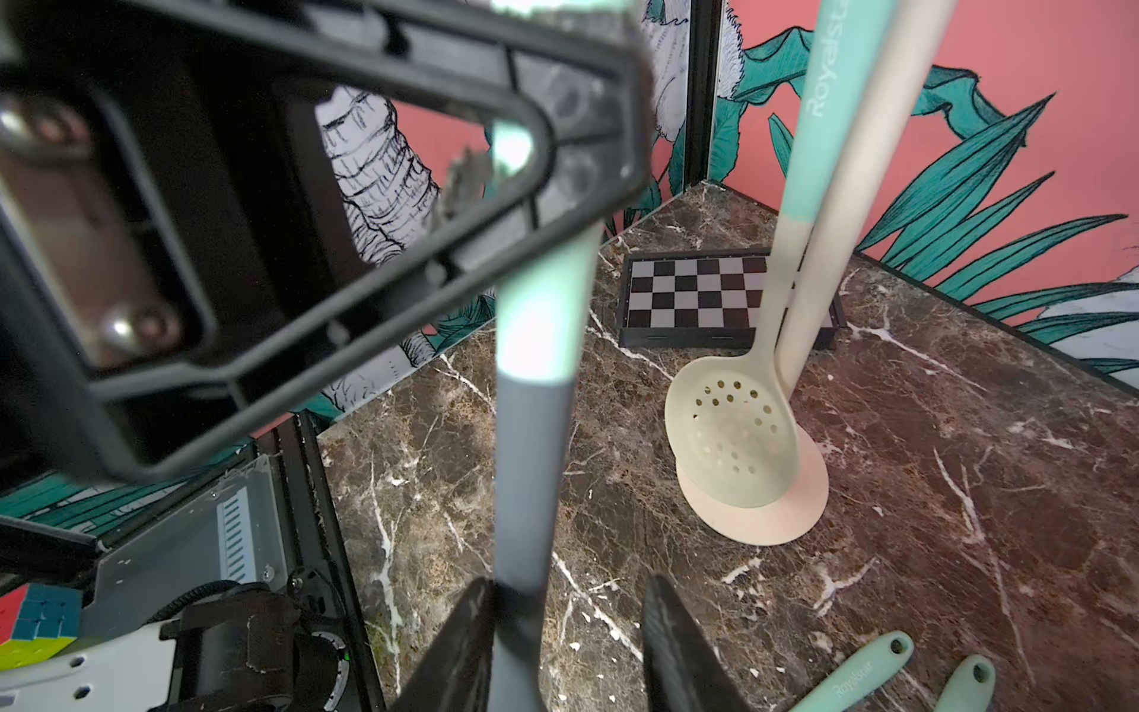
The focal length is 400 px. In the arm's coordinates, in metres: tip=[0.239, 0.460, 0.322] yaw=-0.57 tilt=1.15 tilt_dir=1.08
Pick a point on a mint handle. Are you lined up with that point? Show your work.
Mint handle: at (880, 658)
Spot straight below the gripper: (566, 593)
Gap right in the picture ≈ 0.185 m
Gap up in the picture ≈ 0.010 m (measured parallel to the ground, though from here the point appears below the landing spot)
Picture right, in the arm's axes = (cos(yaw), sin(yaw)) = (cos(-0.57), sin(-0.57)) = (0.842, -0.540)
Picture up, in the arm's axes = (-sin(yaw), cos(yaw)) = (0.540, 0.842)
Move = gap right × picture right + gap up × picture up = 0.185 × (0.842, -0.540) + 0.010 × (0.540, 0.842) = (0.161, -0.091) m
Goal = tip + move = (0.239, 0.460) + (0.161, -0.091) = (0.400, 0.369) m
Distance to move = √(0.161² + (-0.091)²) = 0.185 m
Lined up (within 0.02 m)? 0.185 ≥ 0.02, so no
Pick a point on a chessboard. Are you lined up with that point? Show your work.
Chessboard: at (690, 295)
Spot straight below the gripper: (566, 593)
Gap right in the picture ≈ 0.108 m
Gap up in the picture ≈ 0.353 m
Picture right, in the arm's axes = (cos(yaw), sin(yaw)) = (cos(-0.57), sin(-0.57)) = (0.842, -0.540)
Picture up, in the arm's axes = (-sin(yaw), cos(yaw)) = (0.540, 0.842)
Move = gap right × picture right + gap up × picture up = 0.108 × (0.842, -0.540) + 0.353 × (0.540, 0.842) = (0.282, 0.239) m
Goal = tip + move = (0.239, 0.460) + (0.282, 0.239) = (0.521, 0.699) m
Distance to move = √(0.282² + 0.239²) = 0.370 m
Lined up (within 0.02 m)? 0.370 ≥ 0.02, so no
